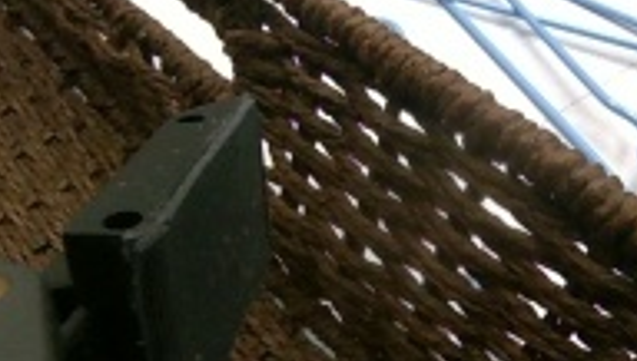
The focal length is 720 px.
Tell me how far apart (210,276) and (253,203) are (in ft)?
0.063

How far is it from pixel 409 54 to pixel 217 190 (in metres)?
0.066

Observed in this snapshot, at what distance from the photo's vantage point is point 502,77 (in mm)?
331

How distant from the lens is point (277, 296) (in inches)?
9.61

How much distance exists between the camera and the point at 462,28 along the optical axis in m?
0.358

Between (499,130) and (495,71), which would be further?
(495,71)

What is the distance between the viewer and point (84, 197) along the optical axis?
27.3 cm

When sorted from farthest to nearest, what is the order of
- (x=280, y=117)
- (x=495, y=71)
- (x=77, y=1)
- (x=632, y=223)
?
(x=495, y=71)
(x=77, y=1)
(x=280, y=117)
(x=632, y=223)

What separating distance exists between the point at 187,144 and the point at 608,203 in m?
0.069

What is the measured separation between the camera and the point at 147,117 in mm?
268

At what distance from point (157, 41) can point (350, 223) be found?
0.324 feet

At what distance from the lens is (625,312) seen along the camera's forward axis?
0.123 meters

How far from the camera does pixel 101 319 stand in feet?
0.269

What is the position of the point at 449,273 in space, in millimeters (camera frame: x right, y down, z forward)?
(30, 21, 159)

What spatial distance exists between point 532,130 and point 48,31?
252 mm

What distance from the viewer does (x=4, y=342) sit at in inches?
2.84

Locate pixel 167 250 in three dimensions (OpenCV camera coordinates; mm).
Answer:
(-15, 7, 80)

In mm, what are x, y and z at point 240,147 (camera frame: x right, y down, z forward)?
(-10, -4, 103)

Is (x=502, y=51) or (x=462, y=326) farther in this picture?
(x=502, y=51)

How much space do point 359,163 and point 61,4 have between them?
156 mm

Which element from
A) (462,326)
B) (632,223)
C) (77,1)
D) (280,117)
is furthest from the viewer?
(77,1)

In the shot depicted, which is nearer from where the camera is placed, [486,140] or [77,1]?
[486,140]

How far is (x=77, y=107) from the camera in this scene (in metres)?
0.307
